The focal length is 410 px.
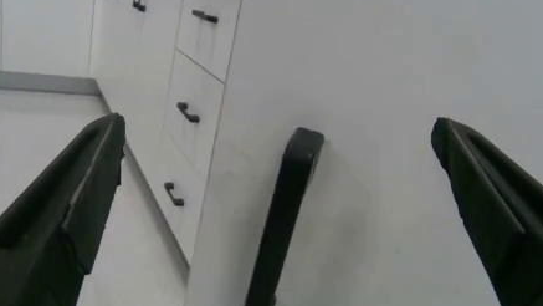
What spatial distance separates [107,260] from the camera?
1131 millimetres

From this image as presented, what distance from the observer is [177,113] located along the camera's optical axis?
1032 mm

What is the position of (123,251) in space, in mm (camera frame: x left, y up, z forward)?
(434, -290, 1185)

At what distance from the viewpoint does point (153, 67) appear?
1251mm

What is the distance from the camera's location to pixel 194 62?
948 millimetres

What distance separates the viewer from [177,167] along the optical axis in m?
1.008

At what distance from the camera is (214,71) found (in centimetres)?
83.8

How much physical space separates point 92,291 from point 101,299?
33 mm

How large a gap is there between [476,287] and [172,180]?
2.690 feet

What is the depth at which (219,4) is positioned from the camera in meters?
0.837

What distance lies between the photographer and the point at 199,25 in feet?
3.046

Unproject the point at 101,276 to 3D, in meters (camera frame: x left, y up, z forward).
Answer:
(0.449, -0.326, 1.064)

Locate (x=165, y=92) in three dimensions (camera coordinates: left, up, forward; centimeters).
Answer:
(29.7, 16.9, 112.8)

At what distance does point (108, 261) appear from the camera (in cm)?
112.7
